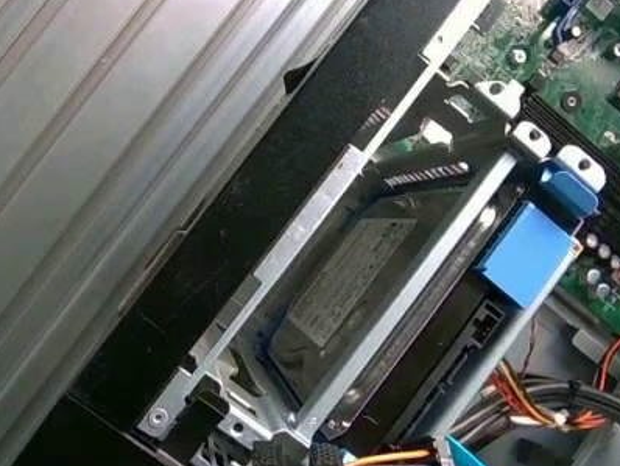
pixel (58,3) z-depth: 314 millimetres.
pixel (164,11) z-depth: 326 millimetres.
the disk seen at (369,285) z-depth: 241 millimetres.
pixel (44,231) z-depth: 315 millimetres.
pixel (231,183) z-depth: 159 millimetres.
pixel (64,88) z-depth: 315 millimetres.
